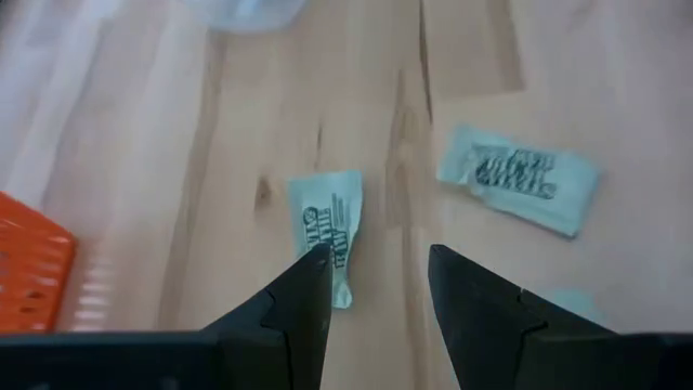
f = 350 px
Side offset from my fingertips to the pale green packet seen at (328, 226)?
left by 1.9 cm
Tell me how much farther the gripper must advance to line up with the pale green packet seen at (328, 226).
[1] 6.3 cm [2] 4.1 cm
2
